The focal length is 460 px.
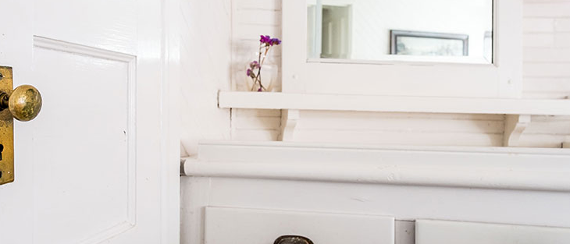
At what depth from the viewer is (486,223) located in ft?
3.25

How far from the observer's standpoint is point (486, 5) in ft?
4.98

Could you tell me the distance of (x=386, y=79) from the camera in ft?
5.00

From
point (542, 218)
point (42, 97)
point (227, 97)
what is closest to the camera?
point (42, 97)

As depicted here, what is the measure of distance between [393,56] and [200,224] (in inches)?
33.8

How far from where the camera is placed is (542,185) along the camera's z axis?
97 centimetres

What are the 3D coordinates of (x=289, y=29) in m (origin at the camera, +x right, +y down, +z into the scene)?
(0.01, -0.31, 1.49)

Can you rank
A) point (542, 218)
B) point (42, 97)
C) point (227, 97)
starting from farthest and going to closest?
point (227, 97), point (542, 218), point (42, 97)

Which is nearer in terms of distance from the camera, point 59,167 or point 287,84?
point 59,167

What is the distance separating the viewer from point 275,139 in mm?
1539

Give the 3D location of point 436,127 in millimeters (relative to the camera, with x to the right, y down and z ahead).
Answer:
(506, 16, 1560)

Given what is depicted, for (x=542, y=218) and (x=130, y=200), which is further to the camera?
(x=542, y=218)

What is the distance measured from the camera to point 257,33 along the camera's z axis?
5.00ft

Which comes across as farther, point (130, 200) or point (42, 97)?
point (130, 200)

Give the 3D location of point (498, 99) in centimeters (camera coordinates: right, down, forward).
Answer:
(65, -7, 142)

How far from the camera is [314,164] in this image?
1023 mm

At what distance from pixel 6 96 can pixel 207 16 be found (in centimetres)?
81

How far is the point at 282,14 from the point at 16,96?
3.64 feet

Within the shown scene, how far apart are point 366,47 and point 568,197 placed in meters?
0.74

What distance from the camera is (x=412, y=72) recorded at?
1527 mm

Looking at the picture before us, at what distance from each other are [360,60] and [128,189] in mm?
937

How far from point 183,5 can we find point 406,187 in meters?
0.66

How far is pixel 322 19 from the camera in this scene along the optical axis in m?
1.51
